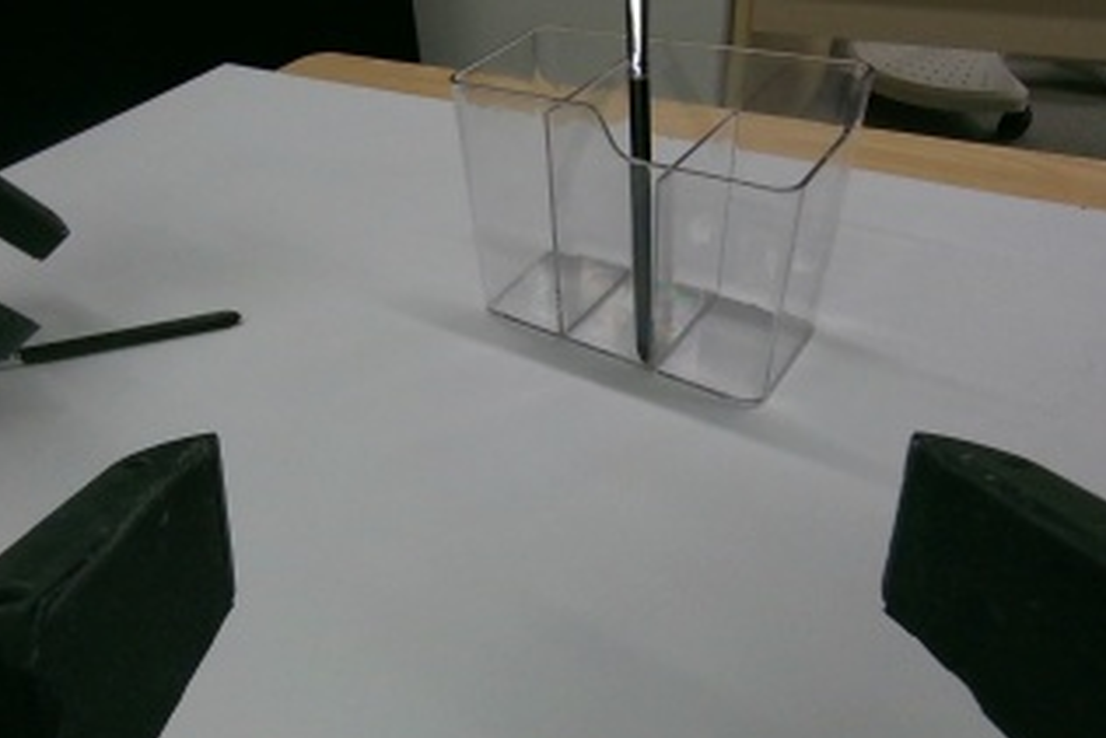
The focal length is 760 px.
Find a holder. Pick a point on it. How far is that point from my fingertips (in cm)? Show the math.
Where the fingertips would meet: pixel (548, 463), depth ≈ 11.2 cm
Holder: pixel (754, 113), depth ≈ 26.5 cm
Forward = object depth - fingertip depth = 26.5 - 11.2 = 15.3 cm
Right of the fingertips ≈ 8.4 cm
Down from the fingertips ≈ -11.3 cm
Total distance = √(forward² + right² + down²) = √(15.3² + 8.4² + (-11.3)²) = 20.8 cm
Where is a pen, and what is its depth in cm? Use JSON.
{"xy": [208, 323], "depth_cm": 34.9}
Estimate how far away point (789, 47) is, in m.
1.546
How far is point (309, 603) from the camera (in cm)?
23.7
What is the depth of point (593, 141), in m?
0.244
